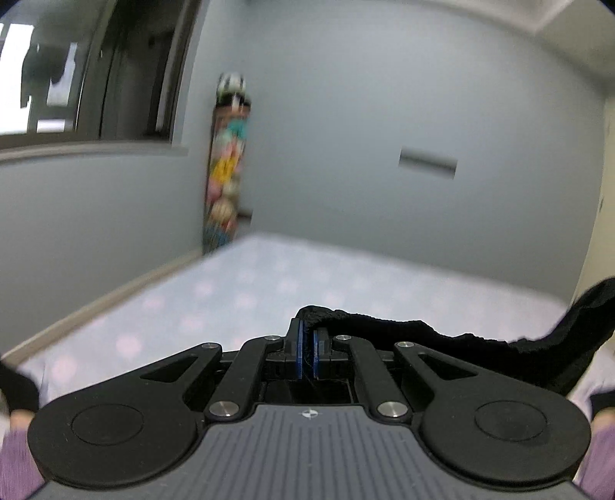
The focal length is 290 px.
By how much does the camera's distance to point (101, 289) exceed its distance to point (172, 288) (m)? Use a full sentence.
From the viewpoint, point (101, 289) is farther than point (172, 288) by approximately 0.46 m.

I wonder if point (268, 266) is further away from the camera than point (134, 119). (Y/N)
N

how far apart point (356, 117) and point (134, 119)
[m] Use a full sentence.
The vector from point (356, 117) to point (134, 119) has a length of 1.40 m.

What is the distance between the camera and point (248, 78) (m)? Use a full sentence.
The z-distance from the camera to point (248, 78) is 1.75 m.

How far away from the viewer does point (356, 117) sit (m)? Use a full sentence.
Point (356, 117) sits 1.66 m from the camera.

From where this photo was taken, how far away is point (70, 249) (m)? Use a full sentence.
Point (70, 249) has a depth from the camera of 1.01 m.

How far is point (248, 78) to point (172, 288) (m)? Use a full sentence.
The 3D distance between point (248, 78) and point (172, 288) comes to 1.70 m.

